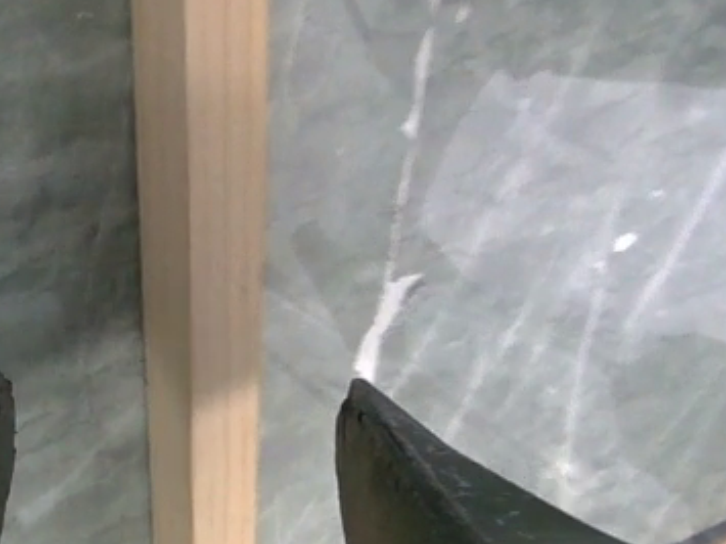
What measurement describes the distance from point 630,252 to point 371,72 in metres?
0.11

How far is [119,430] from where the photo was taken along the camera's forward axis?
0.18 meters

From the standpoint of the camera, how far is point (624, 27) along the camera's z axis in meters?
0.23

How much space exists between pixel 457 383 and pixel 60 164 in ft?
0.42

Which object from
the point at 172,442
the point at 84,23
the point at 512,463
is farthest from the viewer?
the point at 512,463

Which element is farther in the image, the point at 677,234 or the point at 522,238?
the point at 677,234

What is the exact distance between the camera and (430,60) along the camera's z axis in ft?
0.63

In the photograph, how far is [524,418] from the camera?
266 millimetres

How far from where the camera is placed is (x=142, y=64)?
0.15 metres

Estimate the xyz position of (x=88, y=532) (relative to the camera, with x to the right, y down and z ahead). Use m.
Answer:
(-0.060, 0.057, 0.184)

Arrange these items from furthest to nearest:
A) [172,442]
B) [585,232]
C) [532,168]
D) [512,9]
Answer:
[585,232]
[532,168]
[512,9]
[172,442]

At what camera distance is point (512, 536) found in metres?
0.09

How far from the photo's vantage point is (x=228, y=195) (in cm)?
15.8

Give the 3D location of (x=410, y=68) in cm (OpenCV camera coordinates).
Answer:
(0.9, -4.2, 19.0)

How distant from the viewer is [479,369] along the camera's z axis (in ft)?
0.80

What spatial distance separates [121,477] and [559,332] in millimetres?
133

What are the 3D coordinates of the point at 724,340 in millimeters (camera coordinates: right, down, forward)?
(119, 23, 319)

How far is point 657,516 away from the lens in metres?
0.34

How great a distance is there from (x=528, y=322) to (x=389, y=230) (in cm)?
6.3

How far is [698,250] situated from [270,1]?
174 millimetres

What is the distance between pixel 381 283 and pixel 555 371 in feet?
0.26

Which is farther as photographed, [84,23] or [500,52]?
[500,52]

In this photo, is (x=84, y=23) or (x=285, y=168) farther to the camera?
(x=285, y=168)
